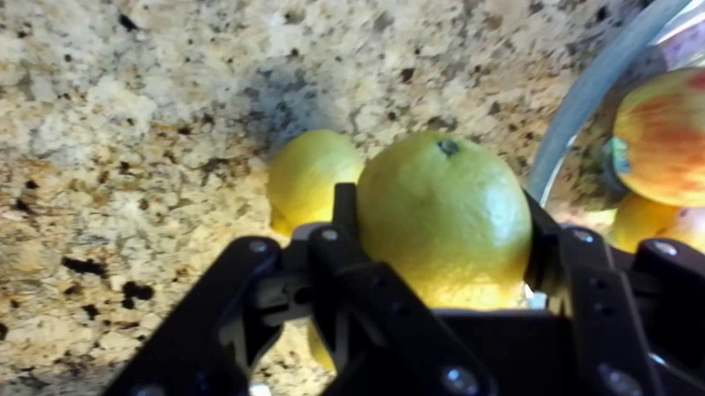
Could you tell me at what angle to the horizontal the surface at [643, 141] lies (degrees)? 72°.
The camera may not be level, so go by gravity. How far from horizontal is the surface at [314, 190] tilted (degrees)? 22°.
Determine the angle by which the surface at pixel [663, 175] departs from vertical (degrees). 33°.
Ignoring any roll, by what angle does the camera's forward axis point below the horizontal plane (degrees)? 60°.
